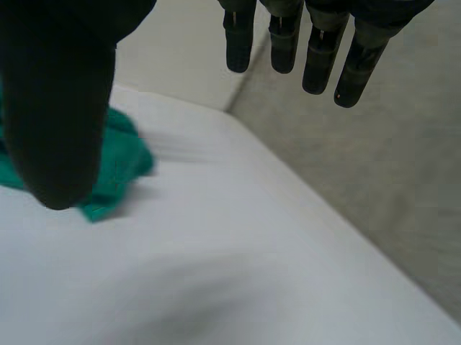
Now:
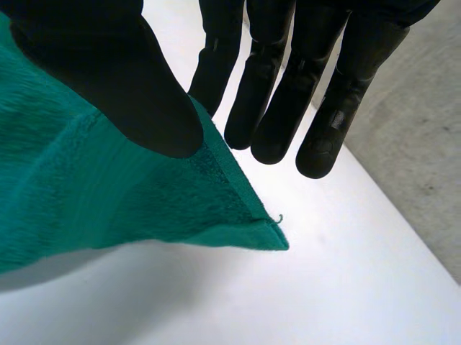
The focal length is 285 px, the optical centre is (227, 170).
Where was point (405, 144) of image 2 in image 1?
[433, 237]
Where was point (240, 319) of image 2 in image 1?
out of view
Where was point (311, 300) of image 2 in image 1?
out of view
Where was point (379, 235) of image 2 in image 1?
out of view
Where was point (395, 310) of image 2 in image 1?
out of view
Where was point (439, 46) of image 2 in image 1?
[440, 139]
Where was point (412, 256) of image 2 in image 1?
out of view
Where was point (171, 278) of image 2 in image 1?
out of view
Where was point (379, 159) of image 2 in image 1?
[408, 255]
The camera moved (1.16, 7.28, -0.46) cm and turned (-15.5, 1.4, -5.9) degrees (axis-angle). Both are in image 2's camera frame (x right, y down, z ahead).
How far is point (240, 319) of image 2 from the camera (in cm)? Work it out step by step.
Match in image 1: out of view, so can't triangulate
Estimated depth ≈ 24.4 cm
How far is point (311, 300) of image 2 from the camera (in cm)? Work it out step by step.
Match in image 1: out of view, so can't triangulate
Estimated depth ≈ 30.4 cm
